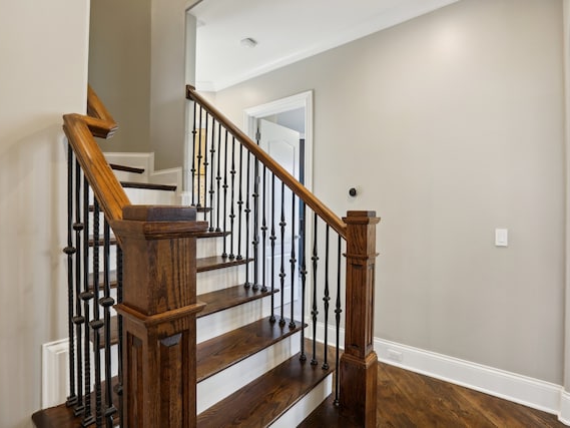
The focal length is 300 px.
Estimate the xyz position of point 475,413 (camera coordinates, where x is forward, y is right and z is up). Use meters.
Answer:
(1.81, 1.15, -1.20)

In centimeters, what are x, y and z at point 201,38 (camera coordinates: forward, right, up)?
(275, -75, 159)

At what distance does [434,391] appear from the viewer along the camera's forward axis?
2028 millimetres

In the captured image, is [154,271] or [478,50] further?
[478,50]

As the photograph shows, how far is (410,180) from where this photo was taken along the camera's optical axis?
7.69 ft

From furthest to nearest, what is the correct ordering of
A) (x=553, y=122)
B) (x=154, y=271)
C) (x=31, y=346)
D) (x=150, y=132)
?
1. (x=150, y=132)
2. (x=553, y=122)
3. (x=31, y=346)
4. (x=154, y=271)

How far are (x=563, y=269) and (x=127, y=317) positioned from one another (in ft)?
7.66

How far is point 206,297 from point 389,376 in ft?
4.87

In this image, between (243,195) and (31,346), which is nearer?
(31,346)

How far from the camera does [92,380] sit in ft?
3.90

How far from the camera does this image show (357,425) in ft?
4.65

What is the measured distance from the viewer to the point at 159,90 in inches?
99.5

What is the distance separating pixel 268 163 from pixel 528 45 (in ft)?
5.96

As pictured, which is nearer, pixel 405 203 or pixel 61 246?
pixel 61 246

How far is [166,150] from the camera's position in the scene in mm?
2468

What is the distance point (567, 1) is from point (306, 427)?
2718 mm

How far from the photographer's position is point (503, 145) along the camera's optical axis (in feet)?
6.51

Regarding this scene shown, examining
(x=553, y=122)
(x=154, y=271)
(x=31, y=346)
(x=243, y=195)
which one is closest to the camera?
(x=154, y=271)

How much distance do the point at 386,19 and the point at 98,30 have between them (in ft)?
7.94

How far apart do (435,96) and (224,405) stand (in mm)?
2372

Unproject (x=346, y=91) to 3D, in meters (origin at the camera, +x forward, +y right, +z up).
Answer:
(2.66, 0.54, 1.08)

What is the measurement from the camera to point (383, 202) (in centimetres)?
247

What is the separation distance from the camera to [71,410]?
1085 mm
